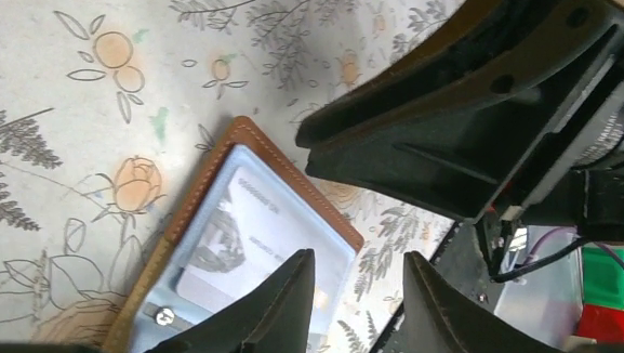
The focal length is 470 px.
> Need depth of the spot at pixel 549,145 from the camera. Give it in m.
0.186
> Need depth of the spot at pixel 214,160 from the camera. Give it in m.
0.181
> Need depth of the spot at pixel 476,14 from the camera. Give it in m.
0.191
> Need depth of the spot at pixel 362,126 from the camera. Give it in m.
0.182
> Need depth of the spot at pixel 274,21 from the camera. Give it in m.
0.215
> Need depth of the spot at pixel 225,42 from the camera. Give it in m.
0.194
